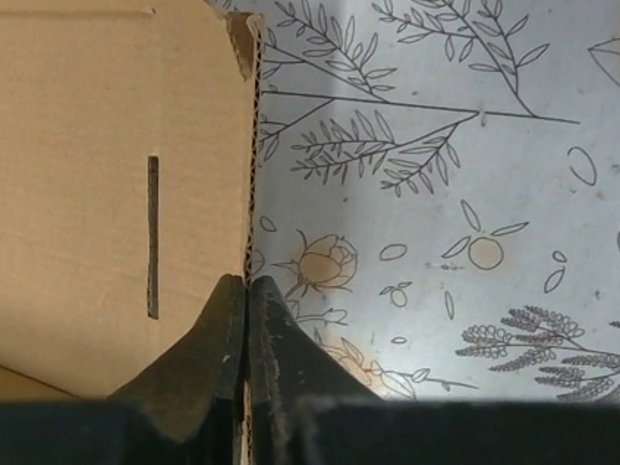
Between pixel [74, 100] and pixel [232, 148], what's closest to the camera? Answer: Pixel [232, 148].
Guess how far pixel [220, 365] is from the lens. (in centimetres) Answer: Roughly 9.0 cm.
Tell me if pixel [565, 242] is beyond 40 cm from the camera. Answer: No.
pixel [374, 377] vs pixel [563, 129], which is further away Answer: Pixel [374, 377].
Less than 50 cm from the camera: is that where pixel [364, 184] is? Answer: Yes.
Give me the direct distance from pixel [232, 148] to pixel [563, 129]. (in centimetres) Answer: Roughly 8.5 cm.
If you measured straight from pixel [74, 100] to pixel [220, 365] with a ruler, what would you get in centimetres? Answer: Roughly 13.2 cm.
